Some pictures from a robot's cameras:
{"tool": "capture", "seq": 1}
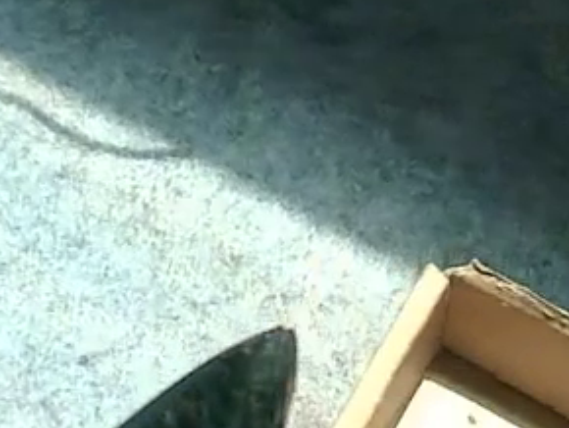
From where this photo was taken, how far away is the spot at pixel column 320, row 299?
223 mm
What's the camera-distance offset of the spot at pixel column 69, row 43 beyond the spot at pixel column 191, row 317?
34 mm
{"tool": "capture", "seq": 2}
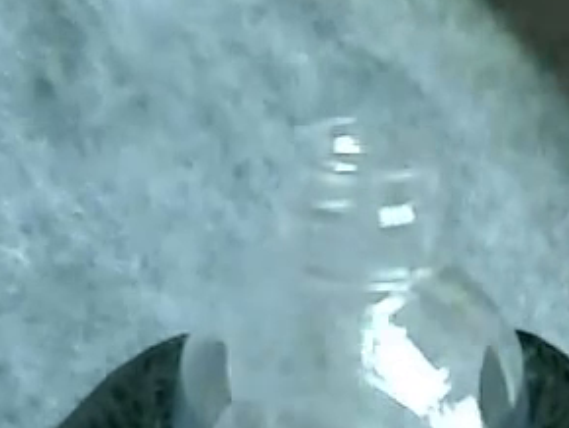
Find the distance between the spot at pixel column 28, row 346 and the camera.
159 mm
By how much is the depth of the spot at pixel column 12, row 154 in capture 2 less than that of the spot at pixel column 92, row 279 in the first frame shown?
69 mm
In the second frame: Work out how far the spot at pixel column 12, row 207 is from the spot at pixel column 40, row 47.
28 mm
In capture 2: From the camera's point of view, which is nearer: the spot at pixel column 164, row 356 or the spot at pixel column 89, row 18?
the spot at pixel column 164, row 356
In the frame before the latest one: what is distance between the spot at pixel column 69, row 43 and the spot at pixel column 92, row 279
72 mm
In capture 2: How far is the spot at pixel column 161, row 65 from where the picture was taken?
160 mm
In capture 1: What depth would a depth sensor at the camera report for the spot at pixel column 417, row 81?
250 mm
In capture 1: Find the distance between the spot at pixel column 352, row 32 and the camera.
258 mm
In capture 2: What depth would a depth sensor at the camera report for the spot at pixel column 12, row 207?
158 mm
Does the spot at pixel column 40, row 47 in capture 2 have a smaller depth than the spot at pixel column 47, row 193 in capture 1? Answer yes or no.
yes
